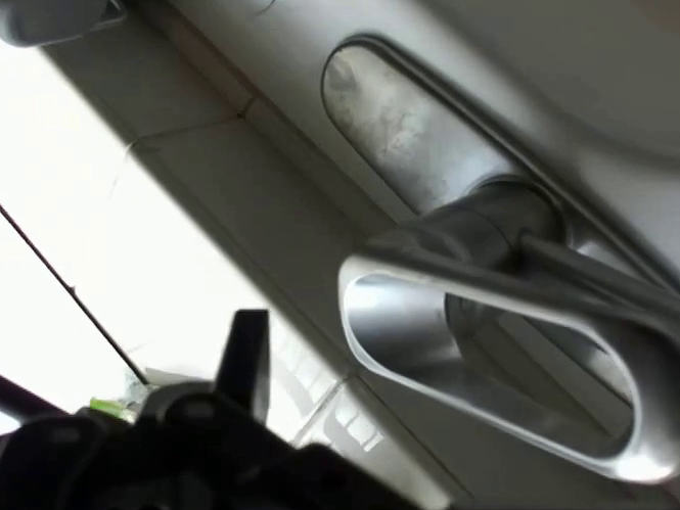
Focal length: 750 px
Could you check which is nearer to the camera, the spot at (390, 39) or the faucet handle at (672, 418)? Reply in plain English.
Of the spot at (390, 39) and the faucet handle at (672, 418), the lower depth value goes to the faucet handle at (672, 418).
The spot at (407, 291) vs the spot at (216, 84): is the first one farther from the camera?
no
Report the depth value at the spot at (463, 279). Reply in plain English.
The spot at (463, 279) has a depth from the camera of 223 mm.
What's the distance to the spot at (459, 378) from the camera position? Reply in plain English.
From the lens, the spot at (459, 378) is about 245 mm away.
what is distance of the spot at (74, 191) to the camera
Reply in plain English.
From the viewpoint of this photo, the spot at (74, 191) is 391 mm away.
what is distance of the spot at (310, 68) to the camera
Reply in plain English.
In camera coordinates, the spot at (310, 68) has a depth of 386 mm.
